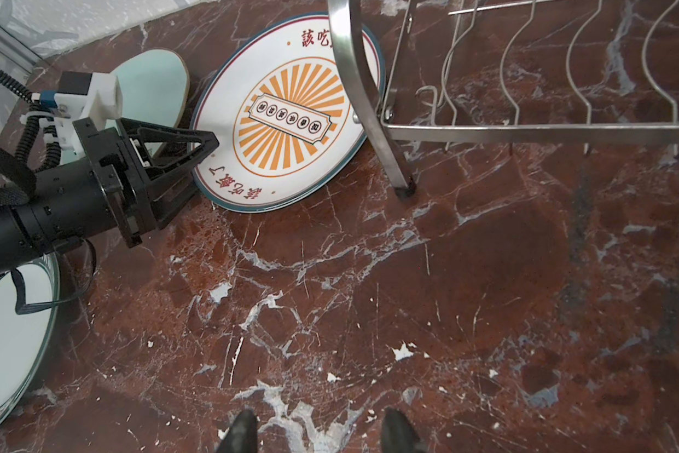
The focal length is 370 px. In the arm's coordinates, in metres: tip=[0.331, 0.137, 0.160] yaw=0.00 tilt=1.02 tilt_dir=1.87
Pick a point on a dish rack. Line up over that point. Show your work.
Dish rack: at (377, 115)
Where the gripper would land: (421, 423)
Error right in the image ≈ 0.012 m, ignoring height (the point only appears left of the landing spot because of the viewpoint)
Error up in the image ≈ 0.142 m
Image right, in the arm's axes = (cos(yaw), sin(yaw)) = (cos(0.00), sin(0.00)) = (1.000, 0.000)
Image up, in the arm's axes = (-sin(yaw), cos(yaw)) = (0.000, 1.000)
Move = error right · image right + error up · image up = 0.012 · (1.000, 0.000) + 0.142 · (0.000, 1.000) = (0.012, 0.142) m
Target = tip + move = (0.331, 0.137) + (0.012, 0.142) = (0.343, 0.279) m
Distance to move = √(0.012² + 0.142²) = 0.143 m
Lined up before moving (within 0.02 m)? 0.143 ≥ 0.02, so no
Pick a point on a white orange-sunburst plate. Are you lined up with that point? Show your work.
White orange-sunburst plate: at (275, 92)
Where the gripper would land: (421, 423)
Error right in the image ≈ -0.104 m
Error up in the image ≈ 0.276 m
Image right, in the arm's axes = (cos(yaw), sin(yaw)) = (cos(0.00), sin(0.00)) = (1.000, 0.000)
Image up, in the arm's axes = (-sin(yaw), cos(yaw)) = (0.000, 1.000)
Move = error right · image right + error up · image up = -0.104 · (1.000, 0.000) + 0.276 · (0.000, 1.000) = (-0.104, 0.276) m
Target = tip + move = (0.331, 0.137) + (-0.104, 0.276) = (0.227, 0.413) m
Distance to move = √((-0.104)² + 0.276²) = 0.295 m
Lined up (within 0.02 m)? 0.295 ≥ 0.02, so no
